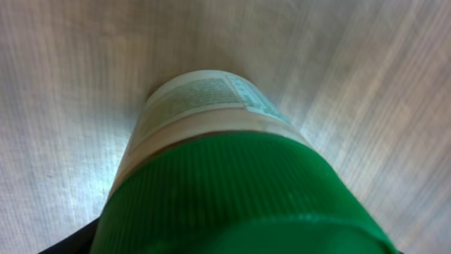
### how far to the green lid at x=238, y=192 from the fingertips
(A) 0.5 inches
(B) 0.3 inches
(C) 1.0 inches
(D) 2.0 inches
D

